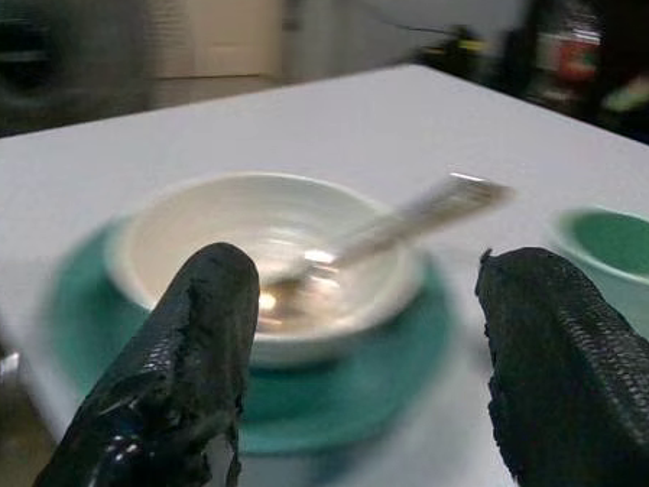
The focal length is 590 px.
Estimate how far pixel (249,188) lies from pixel (279,307) in the physical scene.
Options: 0.04 meters | 0.19 meters | 0.09 meters
0.09 meters
nearer the camera? pixel (551,262) or pixel (276,318)
Options: pixel (551,262) | pixel (276,318)
pixel (551,262)
Range to pixel (606,422)?
Options: 0.06 meters | 0.03 meters | 0.12 meters
0.06 meters
Of pixel (249,188) and pixel (314,401), which sits deeper in the scene?
Options: pixel (249,188) | pixel (314,401)
pixel (249,188)
What's the length of the vector from pixel (551,262) to pixel (606,422)?
Options: 0.06 meters | 0.03 meters
0.03 meters
What is the depth value of pixel (279,307)?
Options: 0.32 meters | 0.50 meters | 0.21 meters | 0.77 meters
0.32 meters
What is the distance between the camera and pixel (323,236)?
Options: 0.71 meters | 0.35 meters
0.35 meters
